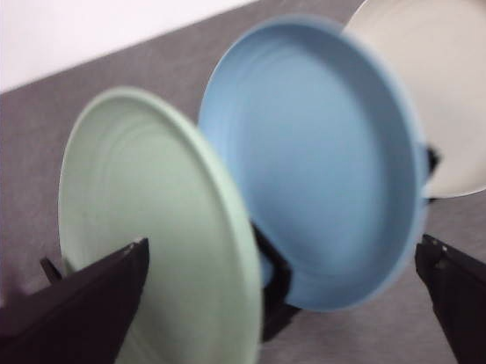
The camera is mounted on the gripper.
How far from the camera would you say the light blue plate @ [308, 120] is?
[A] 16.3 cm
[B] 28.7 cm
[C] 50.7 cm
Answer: B
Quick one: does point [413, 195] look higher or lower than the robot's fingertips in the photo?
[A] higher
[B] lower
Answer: A
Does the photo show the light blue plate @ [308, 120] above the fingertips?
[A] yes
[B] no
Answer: A
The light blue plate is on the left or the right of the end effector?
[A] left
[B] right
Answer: B
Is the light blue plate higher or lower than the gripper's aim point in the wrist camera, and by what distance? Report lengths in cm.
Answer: up 0.4 cm
